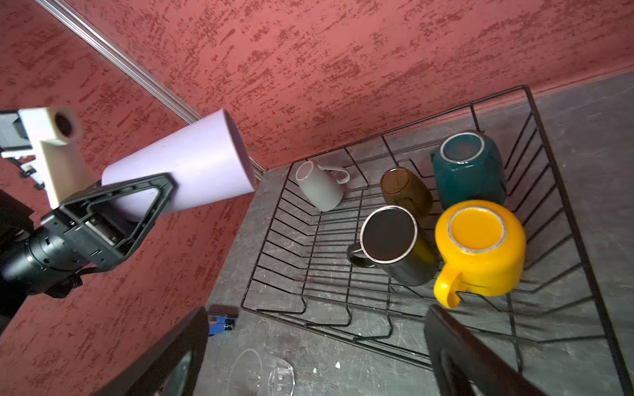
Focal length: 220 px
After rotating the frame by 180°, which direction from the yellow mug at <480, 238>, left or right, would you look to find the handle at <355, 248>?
Right
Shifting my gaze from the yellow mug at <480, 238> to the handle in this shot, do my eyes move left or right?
Left
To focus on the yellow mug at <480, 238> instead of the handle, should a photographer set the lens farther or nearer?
Nearer
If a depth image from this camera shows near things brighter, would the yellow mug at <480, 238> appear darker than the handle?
No
